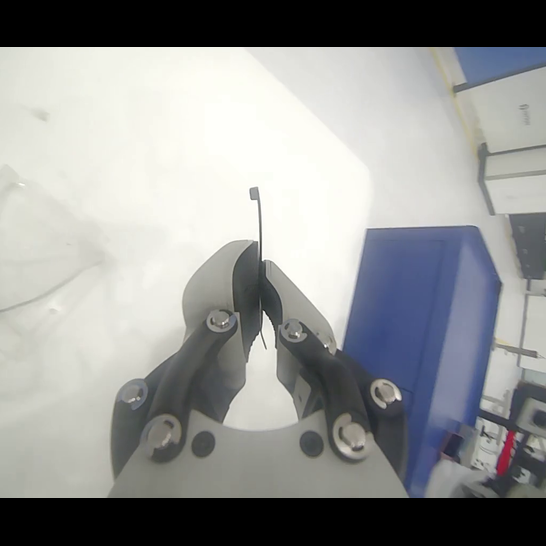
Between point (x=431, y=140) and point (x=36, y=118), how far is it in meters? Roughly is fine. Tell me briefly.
Roughly 3.09 m.
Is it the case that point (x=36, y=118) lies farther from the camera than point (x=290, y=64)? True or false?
false
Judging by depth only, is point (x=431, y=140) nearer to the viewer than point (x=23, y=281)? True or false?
false
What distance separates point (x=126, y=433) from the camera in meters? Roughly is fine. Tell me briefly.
0.06 m.
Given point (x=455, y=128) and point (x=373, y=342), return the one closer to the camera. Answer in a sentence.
I'd say point (x=373, y=342).
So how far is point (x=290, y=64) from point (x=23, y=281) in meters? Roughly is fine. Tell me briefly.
1.48 m
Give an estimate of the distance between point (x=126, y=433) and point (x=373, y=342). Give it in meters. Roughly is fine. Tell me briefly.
About 0.50 m apart.
